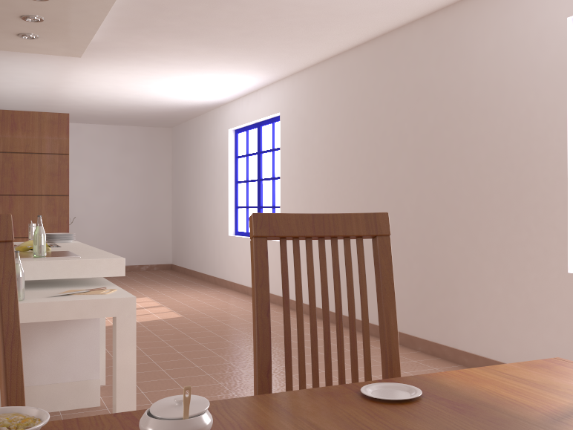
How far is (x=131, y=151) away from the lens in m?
11.3

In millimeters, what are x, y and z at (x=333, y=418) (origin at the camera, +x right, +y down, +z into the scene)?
(74, 321, 1045)

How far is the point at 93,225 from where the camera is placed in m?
11.1

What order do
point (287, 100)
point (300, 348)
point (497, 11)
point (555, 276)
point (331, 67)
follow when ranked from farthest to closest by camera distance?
point (287, 100), point (331, 67), point (497, 11), point (555, 276), point (300, 348)

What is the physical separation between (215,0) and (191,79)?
9.15 feet

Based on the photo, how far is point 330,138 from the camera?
6237mm

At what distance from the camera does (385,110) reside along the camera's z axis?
5.38 metres

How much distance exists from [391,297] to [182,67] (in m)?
5.54

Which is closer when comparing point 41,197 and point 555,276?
point 555,276

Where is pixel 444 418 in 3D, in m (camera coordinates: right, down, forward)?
(0.25, 0.32, 1.04)

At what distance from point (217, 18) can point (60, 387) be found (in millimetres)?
2855

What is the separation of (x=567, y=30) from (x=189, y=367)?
3128 mm

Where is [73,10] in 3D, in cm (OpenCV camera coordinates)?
(-139, -133, 425)

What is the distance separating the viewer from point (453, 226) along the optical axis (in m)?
4.60

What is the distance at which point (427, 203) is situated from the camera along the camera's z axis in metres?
4.88

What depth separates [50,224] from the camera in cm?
632

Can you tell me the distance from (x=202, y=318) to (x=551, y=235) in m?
3.65

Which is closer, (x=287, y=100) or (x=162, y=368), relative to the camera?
(x=162, y=368)

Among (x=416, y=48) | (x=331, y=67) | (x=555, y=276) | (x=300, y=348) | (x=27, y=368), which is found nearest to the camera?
(x=300, y=348)

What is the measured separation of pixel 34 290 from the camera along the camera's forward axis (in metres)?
3.42

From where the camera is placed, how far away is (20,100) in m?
8.63

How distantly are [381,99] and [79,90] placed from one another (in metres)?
4.18

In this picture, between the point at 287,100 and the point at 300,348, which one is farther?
the point at 287,100
